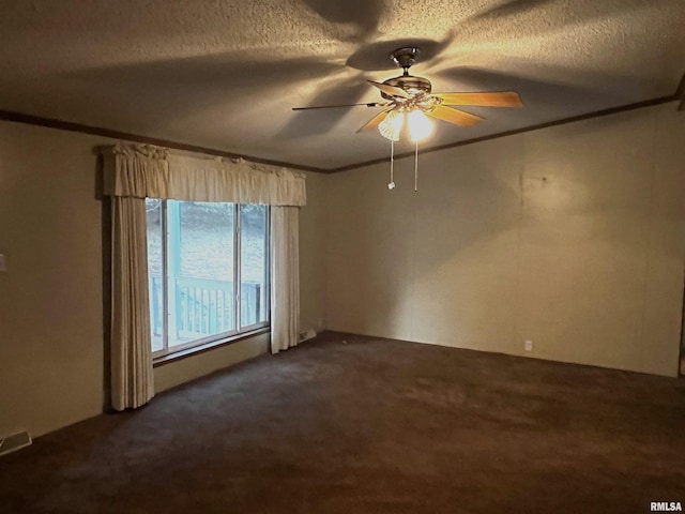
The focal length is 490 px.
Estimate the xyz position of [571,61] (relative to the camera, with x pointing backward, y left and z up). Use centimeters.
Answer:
(-321, -151, 129)

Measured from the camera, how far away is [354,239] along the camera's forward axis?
6406mm

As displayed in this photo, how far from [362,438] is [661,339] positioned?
3.33 metres

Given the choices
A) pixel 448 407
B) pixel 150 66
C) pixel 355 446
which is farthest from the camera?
pixel 448 407

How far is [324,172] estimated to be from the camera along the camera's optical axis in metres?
6.45

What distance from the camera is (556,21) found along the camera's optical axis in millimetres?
2607

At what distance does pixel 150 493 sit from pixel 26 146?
2340 mm

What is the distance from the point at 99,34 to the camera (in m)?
2.18

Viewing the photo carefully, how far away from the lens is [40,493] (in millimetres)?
2686

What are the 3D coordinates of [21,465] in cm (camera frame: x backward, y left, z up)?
(-298, 197, -128)

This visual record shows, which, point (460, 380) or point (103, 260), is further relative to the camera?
point (460, 380)

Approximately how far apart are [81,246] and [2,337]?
791 millimetres

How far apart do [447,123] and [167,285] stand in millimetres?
3050

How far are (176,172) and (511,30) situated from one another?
9.29 feet

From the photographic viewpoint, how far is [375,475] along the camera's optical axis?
2898 millimetres

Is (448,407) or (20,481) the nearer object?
(20,481)

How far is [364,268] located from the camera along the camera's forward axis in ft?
20.8

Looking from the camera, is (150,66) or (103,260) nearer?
(150,66)

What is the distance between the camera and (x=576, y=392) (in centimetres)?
431

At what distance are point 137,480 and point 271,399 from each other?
1.40 meters

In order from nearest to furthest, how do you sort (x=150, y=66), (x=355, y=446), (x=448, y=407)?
1. (x=150, y=66)
2. (x=355, y=446)
3. (x=448, y=407)

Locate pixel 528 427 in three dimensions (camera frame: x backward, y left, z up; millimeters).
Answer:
(-3578, -1368, -1258)

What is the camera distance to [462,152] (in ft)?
18.5
